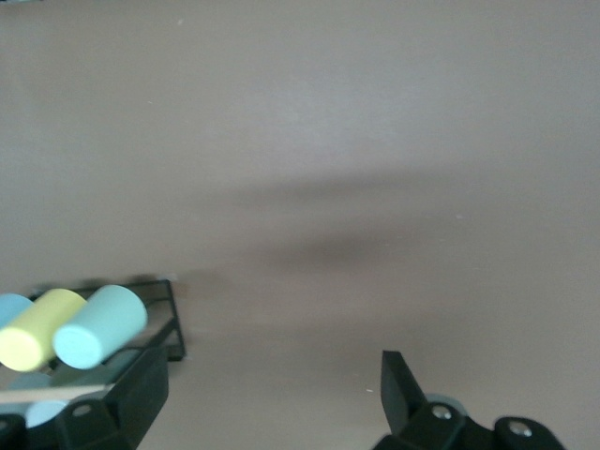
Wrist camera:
Prompt: How far to the side of the end effector does the yellow cup at (x=25, y=339) lie in cm?
Response: left 29.6

Prompt: Say whether the mint cup at (x=113, y=316) is less than 20 cm from the pincer tips. True or false?
Response: False.

